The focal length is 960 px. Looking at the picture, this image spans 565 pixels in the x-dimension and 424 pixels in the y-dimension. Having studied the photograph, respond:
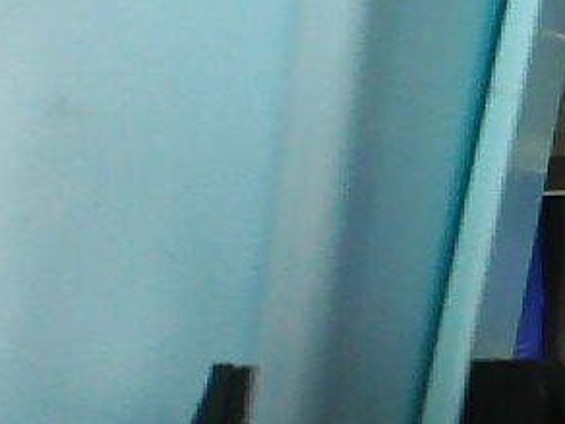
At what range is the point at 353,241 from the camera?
0.288 feet

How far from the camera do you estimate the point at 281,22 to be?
158 mm

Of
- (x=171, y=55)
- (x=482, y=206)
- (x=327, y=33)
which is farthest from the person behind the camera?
(x=171, y=55)

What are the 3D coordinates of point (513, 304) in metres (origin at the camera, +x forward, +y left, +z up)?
(0.157, -0.039, -0.016)

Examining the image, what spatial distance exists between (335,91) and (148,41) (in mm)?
93

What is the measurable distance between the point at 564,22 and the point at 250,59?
55mm

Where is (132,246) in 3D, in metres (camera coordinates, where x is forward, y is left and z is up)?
(0.175, 0.027, -0.006)

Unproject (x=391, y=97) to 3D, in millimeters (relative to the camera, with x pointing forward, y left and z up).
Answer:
(88, -10, 11)

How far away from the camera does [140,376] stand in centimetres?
17.5

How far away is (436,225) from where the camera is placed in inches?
4.10

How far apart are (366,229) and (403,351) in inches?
0.65

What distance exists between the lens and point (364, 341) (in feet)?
0.30

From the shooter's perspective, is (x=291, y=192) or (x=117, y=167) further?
(x=117, y=167)

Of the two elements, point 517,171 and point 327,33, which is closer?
point 327,33

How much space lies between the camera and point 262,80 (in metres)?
0.16

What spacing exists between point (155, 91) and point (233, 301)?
40 mm

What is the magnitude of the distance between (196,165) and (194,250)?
0.01m

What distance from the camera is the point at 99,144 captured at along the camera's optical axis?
17.6 cm

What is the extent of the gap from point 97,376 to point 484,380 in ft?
0.30

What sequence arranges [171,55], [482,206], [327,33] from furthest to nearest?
[171,55] > [482,206] > [327,33]

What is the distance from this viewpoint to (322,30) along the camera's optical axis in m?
0.09

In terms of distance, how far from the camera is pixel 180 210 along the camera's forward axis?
17.1 cm
